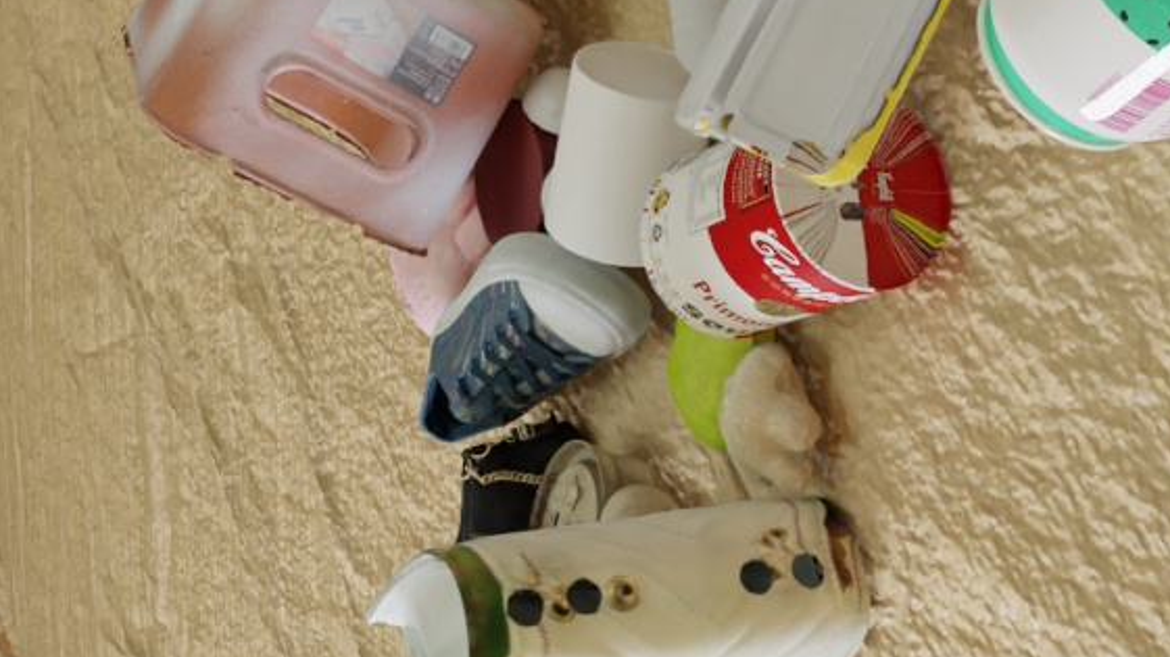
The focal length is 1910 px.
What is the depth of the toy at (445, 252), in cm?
121.1
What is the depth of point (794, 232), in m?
0.777
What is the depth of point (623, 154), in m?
0.911
